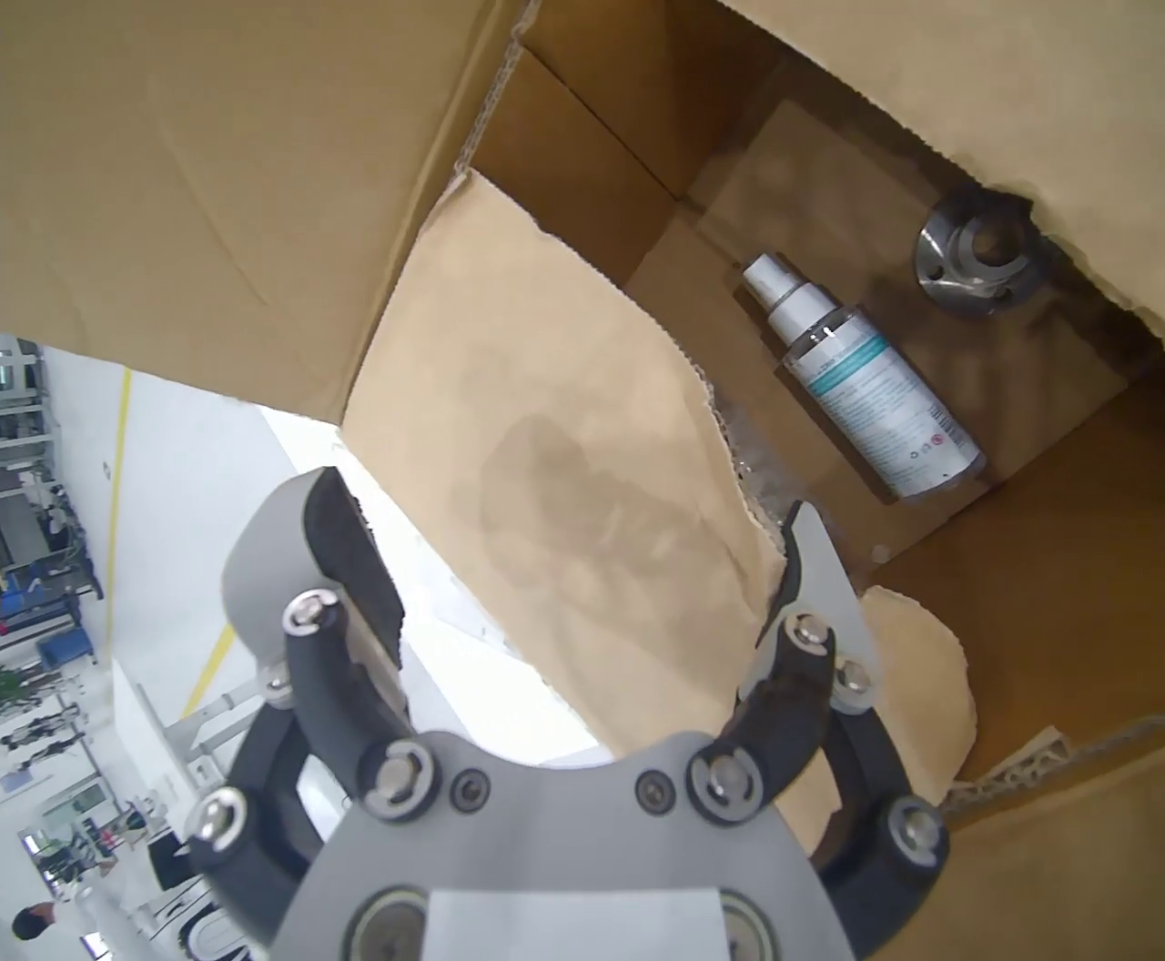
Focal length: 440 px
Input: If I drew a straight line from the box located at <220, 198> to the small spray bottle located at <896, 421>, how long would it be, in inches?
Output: Approximately 10.4 in.
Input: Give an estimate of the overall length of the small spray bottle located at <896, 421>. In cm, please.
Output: It comes to about 14.0 cm.
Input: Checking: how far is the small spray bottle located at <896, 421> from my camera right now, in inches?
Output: 7.5 in or so.
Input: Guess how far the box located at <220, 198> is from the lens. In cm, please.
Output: 11.6 cm.
